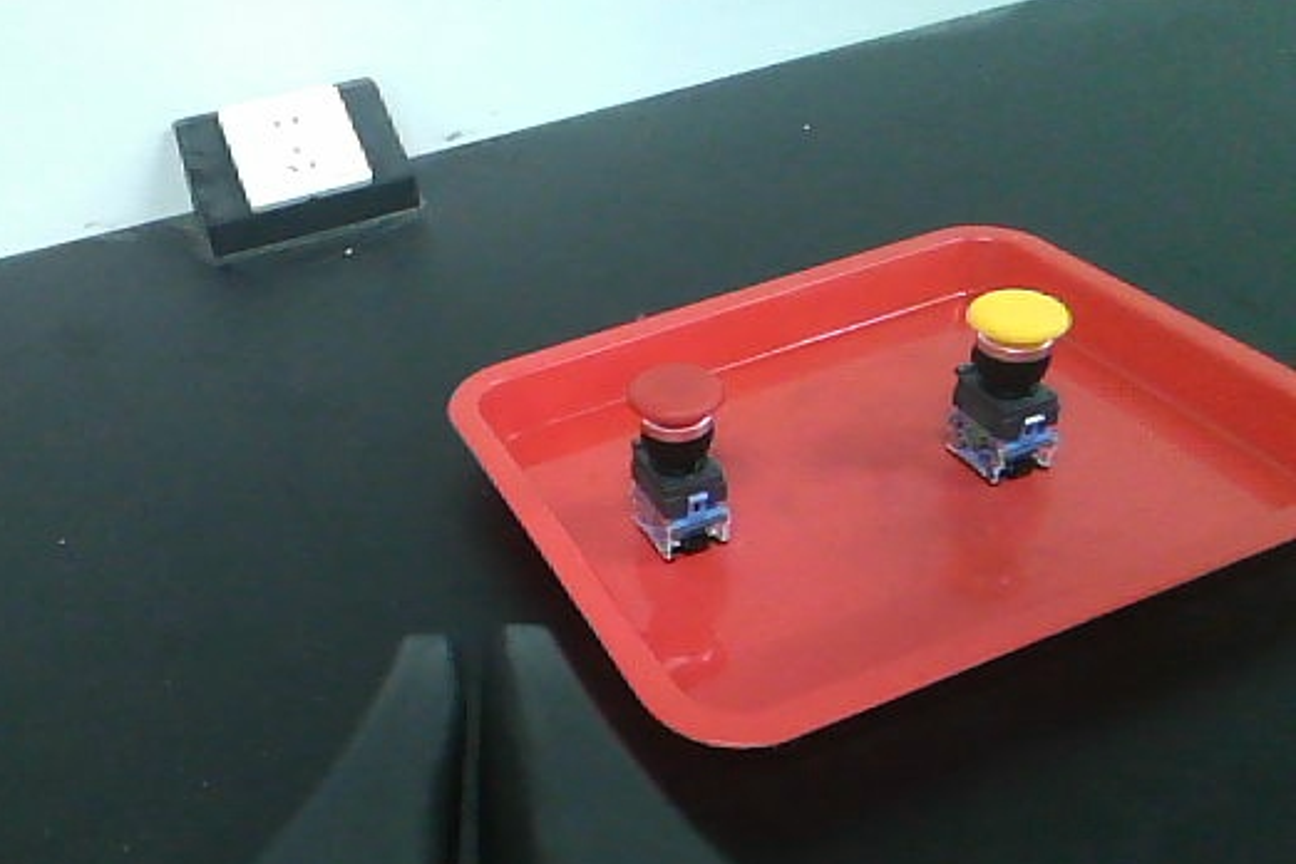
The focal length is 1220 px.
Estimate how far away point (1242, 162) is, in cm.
76.0
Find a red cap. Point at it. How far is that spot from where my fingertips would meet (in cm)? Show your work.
Where the fingertips would meet: at (479, 713), depth ≈ 12.0 cm
Red cap: at (676, 398), depth ≈ 48.4 cm
Forward = object depth − fingertip depth = 48.4 − 12.0 = 36.4 cm
Right of the fingertips ≈ 7.8 cm
Down from the fingertips ≈ -3.4 cm
Total distance = √(forward² + right² + down²) = √(36.4² + 7.8² + (-3.4)²) = 37.4 cm
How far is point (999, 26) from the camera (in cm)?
100.5
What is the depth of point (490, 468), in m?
0.538
